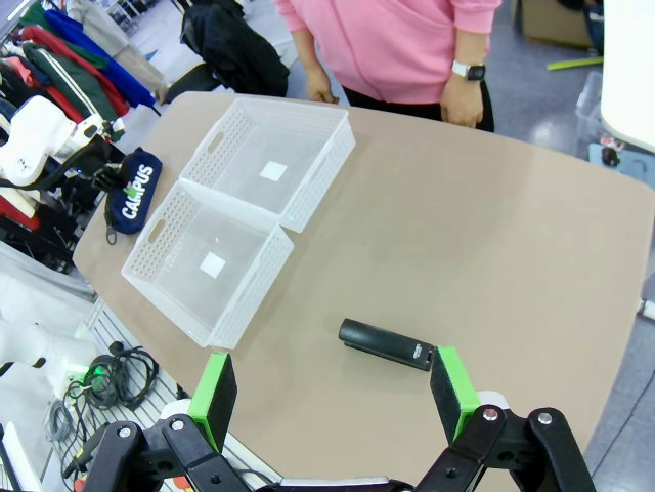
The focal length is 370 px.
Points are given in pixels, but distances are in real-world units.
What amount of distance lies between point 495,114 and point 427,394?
162.4cm

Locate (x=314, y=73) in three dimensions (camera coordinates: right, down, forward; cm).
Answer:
(-3.1, -42.7, 81.5)

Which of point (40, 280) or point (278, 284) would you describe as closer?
point (278, 284)

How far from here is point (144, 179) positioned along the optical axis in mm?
812

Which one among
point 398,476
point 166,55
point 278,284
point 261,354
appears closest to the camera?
point 398,476

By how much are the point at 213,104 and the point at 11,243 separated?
82.31 inches

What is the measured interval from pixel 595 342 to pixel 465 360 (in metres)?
0.170

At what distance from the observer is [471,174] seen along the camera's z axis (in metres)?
0.521

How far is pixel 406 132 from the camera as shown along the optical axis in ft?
1.966

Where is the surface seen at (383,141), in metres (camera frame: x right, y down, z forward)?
(0.094, -0.189, 0.611)

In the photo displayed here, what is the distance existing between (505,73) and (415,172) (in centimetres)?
163.6

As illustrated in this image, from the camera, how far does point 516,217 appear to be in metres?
0.467

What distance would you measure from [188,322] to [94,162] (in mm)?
423

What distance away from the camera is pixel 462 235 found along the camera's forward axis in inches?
19.27

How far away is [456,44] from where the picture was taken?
1.892ft

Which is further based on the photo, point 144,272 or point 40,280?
point 40,280

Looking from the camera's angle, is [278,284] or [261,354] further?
[278,284]

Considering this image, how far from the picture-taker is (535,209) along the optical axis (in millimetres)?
459

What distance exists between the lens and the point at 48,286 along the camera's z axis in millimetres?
1723

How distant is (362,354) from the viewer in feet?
1.565

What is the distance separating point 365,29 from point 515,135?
1246 millimetres

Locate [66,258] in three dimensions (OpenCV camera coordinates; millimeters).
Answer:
(-1709, 38, 2006)

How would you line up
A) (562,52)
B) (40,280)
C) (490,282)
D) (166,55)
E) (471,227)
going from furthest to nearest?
1. (166,55)
2. (40,280)
3. (562,52)
4. (471,227)
5. (490,282)
